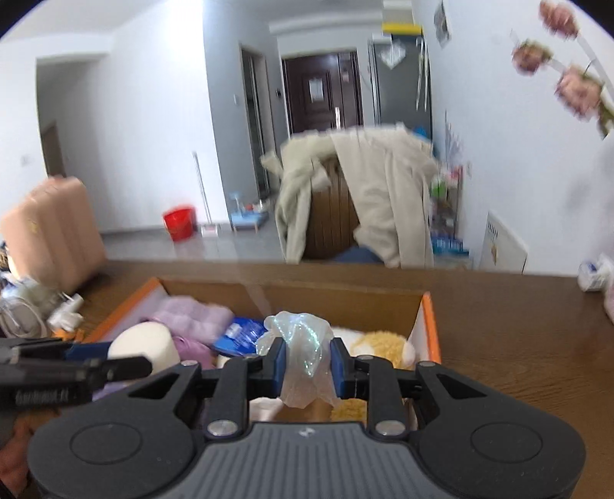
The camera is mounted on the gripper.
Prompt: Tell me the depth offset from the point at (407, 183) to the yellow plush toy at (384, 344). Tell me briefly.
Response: Roughly -57.8 cm.

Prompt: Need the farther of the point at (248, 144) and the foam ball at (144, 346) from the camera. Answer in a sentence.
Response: The point at (248, 144), it's more distant.

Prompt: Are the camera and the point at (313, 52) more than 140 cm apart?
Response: Yes.

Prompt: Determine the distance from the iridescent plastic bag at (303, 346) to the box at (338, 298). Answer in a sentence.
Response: It's about 15.8 cm.

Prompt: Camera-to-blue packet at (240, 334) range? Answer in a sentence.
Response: The camera is 29.8 cm from the blue packet at (240, 334).

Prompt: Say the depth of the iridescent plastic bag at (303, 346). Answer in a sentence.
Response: Its depth is about 13.3 cm.

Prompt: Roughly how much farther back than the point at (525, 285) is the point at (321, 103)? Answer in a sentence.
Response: It's 342.5 cm farther away.

